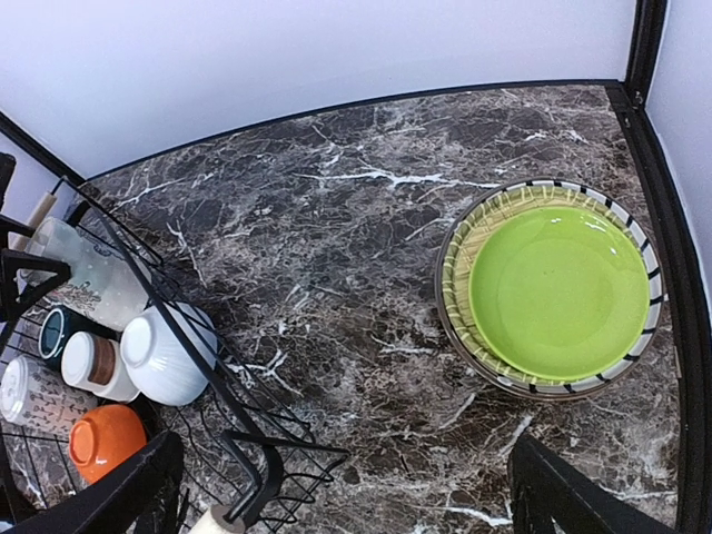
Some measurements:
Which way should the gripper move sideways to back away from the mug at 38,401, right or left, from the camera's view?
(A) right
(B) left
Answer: (A) right
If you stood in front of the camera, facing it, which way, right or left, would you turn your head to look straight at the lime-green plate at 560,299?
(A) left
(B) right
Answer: (A) left
